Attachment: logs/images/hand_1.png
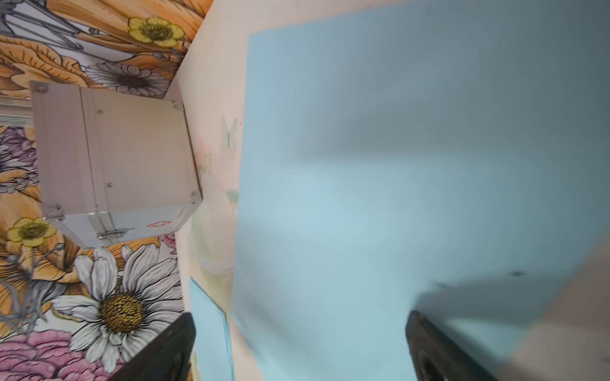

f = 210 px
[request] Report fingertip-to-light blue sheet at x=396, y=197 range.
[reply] about 2.7 in
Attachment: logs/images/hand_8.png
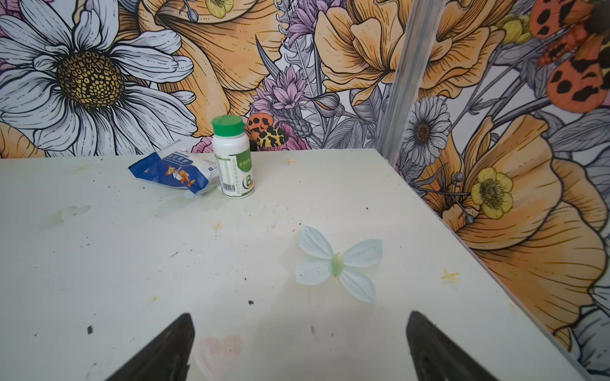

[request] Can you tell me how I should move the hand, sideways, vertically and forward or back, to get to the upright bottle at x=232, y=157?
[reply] left by 3.7 in, up by 0.2 in and forward by 8.6 in
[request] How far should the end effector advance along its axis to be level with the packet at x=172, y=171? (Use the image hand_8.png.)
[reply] about 9.5 in
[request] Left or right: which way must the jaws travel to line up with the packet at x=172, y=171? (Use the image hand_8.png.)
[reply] left
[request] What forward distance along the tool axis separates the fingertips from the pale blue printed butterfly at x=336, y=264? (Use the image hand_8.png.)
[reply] about 4.9 in
